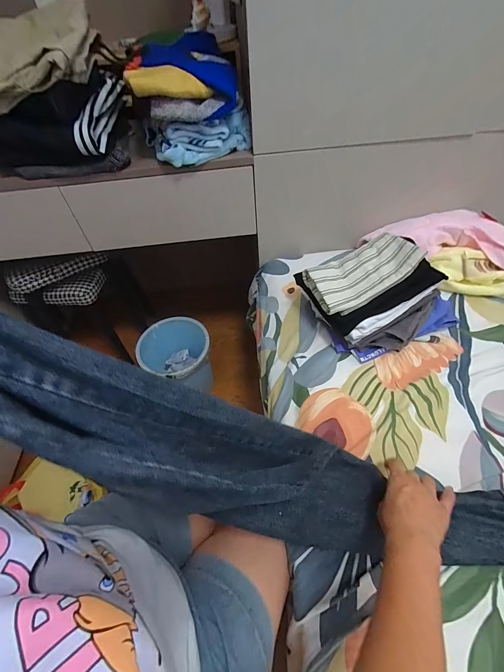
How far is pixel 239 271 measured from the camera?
46.02 inches

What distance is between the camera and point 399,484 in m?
0.408

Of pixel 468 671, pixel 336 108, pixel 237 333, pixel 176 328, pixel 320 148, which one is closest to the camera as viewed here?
pixel 468 671

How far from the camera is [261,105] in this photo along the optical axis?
55.3 centimetres

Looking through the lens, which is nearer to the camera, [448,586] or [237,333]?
[448,586]

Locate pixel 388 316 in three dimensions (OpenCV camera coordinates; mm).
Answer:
(272, -39, 616)

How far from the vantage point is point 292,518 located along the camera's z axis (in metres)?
0.417

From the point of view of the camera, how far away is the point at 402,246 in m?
0.637

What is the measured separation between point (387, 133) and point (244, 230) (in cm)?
39.1

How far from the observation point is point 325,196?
0.858 metres

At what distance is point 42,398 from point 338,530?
1.330 feet

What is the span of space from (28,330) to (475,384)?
2.259ft

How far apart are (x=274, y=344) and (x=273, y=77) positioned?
486 mm

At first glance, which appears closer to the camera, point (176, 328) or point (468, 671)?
point (468, 671)

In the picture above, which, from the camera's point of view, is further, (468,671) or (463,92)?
(463,92)

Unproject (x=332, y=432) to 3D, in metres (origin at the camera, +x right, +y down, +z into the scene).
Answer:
(0.145, 0.174, 0.558)

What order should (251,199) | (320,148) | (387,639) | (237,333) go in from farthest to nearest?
1. (237,333)
2. (251,199)
3. (320,148)
4. (387,639)

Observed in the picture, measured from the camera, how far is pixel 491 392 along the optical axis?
0.570 meters

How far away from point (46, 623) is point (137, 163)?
0.779 m

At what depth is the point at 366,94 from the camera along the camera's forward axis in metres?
0.583

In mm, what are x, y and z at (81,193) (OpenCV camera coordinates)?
(-401, -335, 727)

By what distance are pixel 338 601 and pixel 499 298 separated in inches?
27.10

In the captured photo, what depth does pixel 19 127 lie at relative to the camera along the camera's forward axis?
0.614 m
